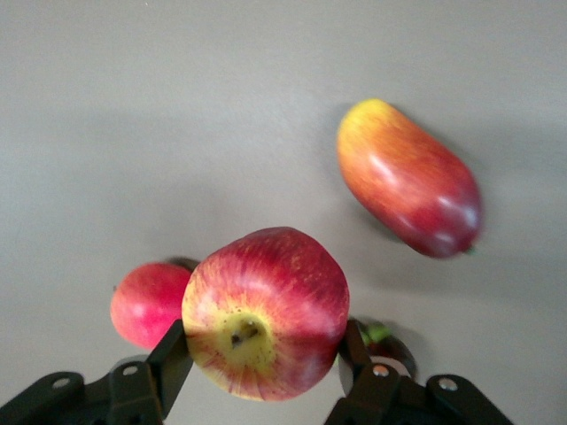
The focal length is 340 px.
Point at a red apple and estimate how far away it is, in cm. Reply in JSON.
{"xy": [148, 296], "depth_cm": 28.4}
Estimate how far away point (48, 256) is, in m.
0.390
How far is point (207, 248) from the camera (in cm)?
32.7
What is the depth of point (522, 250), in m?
0.251
